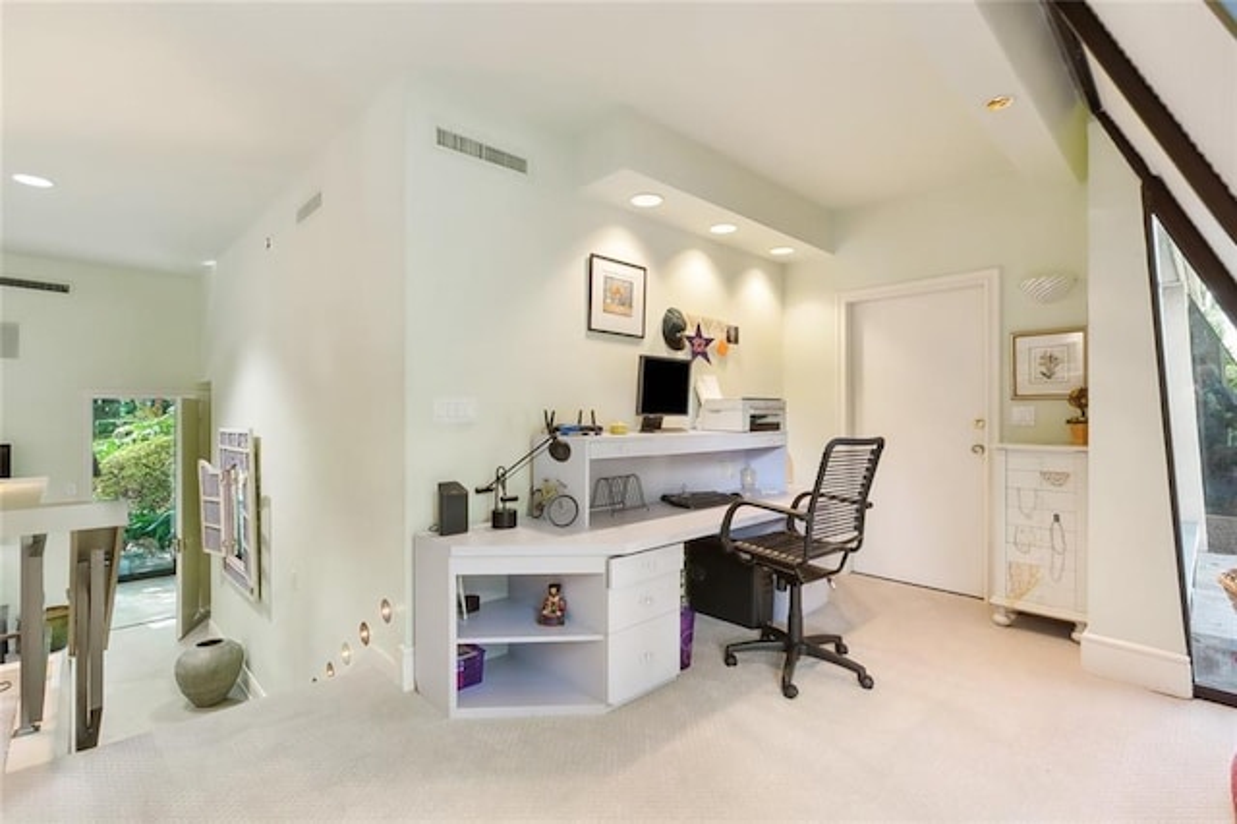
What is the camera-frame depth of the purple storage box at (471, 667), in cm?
238.9
